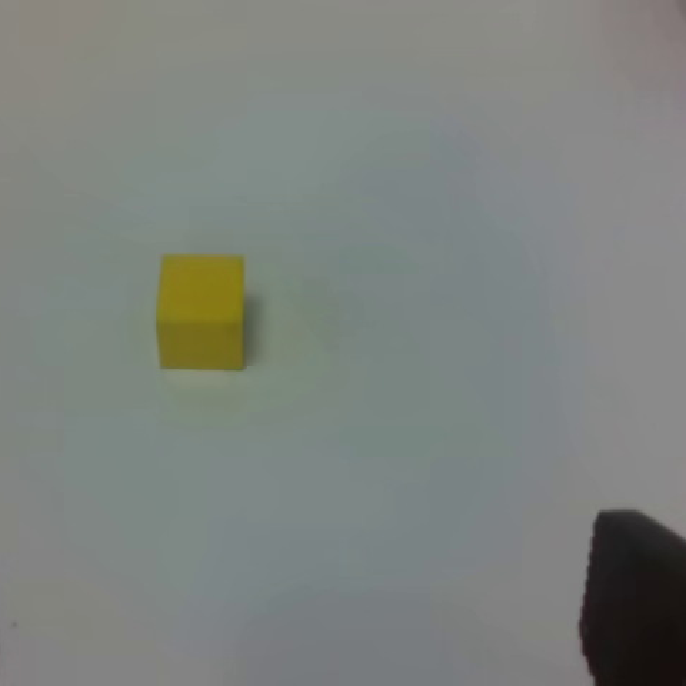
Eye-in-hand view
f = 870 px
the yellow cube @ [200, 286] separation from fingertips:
0.28m
